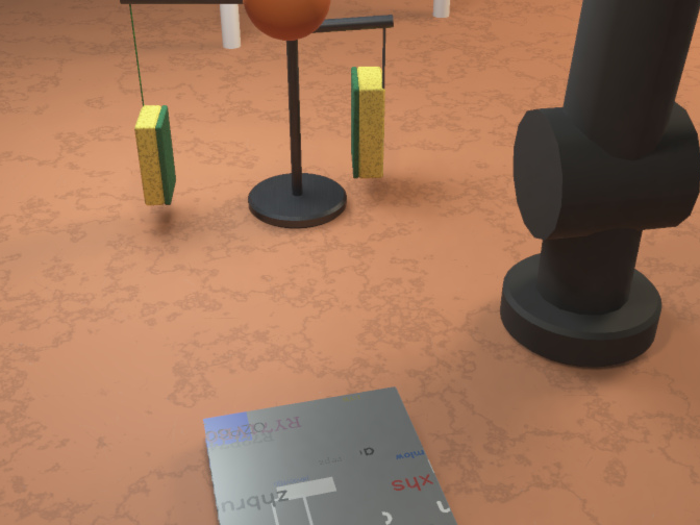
What's the z-distance of the surface at 491,404 from the camera? About 685 mm
Which would the camera see as farther away: the sponge @ 367,122 or the surface at 176,126? The surface at 176,126
Could you estimate how much farther the surface at 209,39 is from the camera than the surface at 272,415? About 770 mm
Need depth of the surface at 243,474 from the camera. About 597 mm
The sponge @ 367,122 to the surface at 188,366, how far? About 325 mm
Depth check: which is nearer the camera, the surface at 164,147 or the surface at 188,366? The surface at 188,366
